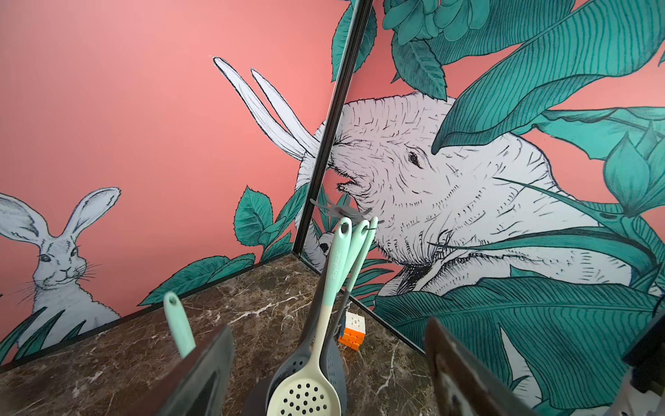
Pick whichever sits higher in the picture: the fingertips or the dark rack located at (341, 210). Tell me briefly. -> In the picture, the dark rack located at (341, 210) appears higher than the fingertips.
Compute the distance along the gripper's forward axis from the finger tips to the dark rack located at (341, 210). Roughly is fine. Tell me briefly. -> Around 8 inches to go.
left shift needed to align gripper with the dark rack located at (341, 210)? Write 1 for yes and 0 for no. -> 0
